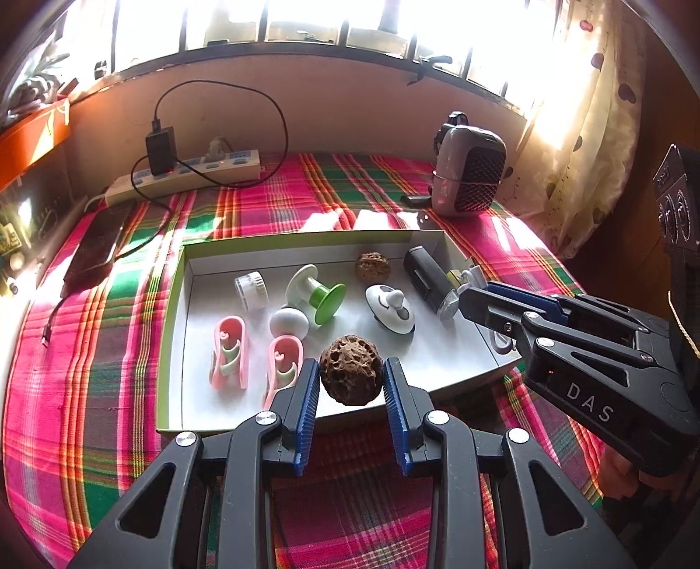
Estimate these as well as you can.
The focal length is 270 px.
What's the camera's distance to the surface at column 466, row 323? A rough figure will do.
=> 9 inches
Tell me the distance from the camera to the surface at column 410, row 200. A rough figure will do.
=> 14 inches
distance camera the surface at column 442, row 134
A rough figure will do.
=> 12 inches
Tell me the distance from the camera to the surface at column 348, row 479. A rough figure will do.
=> 5 inches
Tell me which of the surface at column 237, row 490 and the surface at column 129, row 363 is more distant from the lens.
=> the surface at column 129, row 363
